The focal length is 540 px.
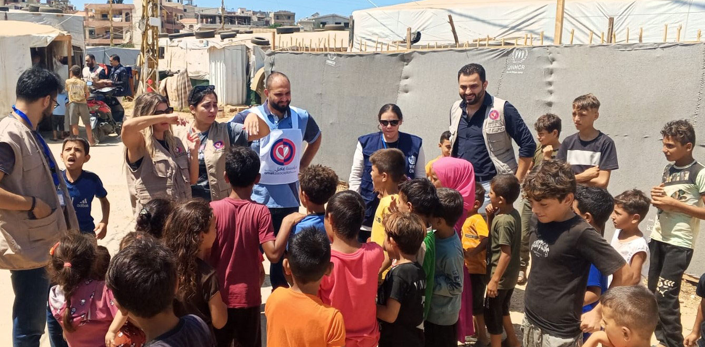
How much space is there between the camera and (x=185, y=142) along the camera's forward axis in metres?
3.81

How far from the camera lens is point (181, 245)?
102 inches

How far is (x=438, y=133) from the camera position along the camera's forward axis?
7578 mm

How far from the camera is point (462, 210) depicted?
3.18 meters

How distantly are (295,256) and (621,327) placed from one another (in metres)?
1.39

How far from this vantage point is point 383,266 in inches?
122

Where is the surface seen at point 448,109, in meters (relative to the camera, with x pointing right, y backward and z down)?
(1.31, -7.44, -0.87)

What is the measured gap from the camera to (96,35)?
181ft

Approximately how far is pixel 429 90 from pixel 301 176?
16.0ft

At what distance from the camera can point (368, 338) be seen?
2.82 metres

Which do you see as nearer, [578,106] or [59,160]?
[578,106]

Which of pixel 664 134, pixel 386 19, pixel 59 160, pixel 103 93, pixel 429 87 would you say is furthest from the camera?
pixel 386 19

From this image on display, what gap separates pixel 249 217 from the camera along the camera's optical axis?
3014 mm

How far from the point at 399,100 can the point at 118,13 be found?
236 feet

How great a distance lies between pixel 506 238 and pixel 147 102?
2.55 m

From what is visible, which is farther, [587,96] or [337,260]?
[587,96]

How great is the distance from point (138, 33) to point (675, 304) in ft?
164

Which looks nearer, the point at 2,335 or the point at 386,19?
the point at 2,335

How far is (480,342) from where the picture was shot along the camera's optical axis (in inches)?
162

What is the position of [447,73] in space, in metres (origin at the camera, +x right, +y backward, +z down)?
(1.29, -7.39, -1.36)

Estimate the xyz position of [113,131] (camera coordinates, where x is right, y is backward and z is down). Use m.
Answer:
(-5.81, -13.25, -1.01)

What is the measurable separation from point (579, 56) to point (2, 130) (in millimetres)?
5524

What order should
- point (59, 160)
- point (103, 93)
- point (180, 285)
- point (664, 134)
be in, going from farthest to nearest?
point (103, 93), point (59, 160), point (664, 134), point (180, 285)
